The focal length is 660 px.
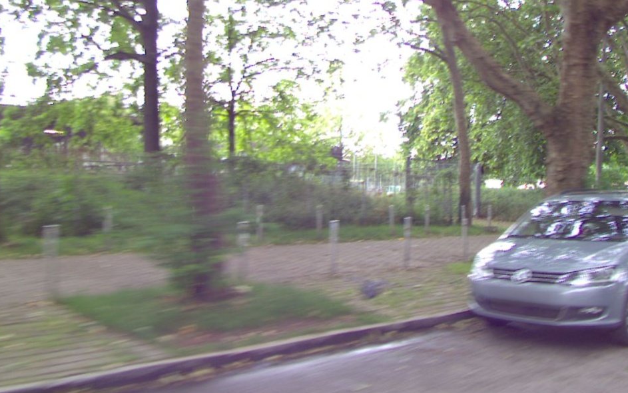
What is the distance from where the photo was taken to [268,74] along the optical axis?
3114cm

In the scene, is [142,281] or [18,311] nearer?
[18,311]

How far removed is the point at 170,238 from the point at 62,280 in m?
2.67

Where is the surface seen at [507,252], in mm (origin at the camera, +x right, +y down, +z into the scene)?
(2240, 627, 7905)

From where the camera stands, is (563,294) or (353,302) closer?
(563,294)

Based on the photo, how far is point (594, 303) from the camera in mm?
7062

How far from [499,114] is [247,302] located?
33.8 m

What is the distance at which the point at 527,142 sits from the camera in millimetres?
35110

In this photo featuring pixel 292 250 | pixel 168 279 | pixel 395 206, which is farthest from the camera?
pixel 395 206

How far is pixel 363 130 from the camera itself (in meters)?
59.6

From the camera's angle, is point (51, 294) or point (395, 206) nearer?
point (51, 294)

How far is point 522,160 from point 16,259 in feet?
101

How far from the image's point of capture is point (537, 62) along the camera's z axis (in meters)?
37.3

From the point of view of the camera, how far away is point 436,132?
48.6 meters

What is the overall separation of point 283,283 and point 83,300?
346cm

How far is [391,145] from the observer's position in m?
60.4

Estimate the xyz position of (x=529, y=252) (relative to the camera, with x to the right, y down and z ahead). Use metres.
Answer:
(2.42, 0.61, 7.68)

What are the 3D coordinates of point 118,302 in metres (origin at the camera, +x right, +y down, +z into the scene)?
(-2.21, 1.15, 7.30)

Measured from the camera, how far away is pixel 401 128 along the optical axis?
54.2 meters

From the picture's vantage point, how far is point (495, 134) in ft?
130

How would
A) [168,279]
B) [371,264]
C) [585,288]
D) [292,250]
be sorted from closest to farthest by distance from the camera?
[585,288] → [168,279] → [371,264] → [292,250]

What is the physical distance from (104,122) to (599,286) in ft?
87.0

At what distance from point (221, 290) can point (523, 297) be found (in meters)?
3.38
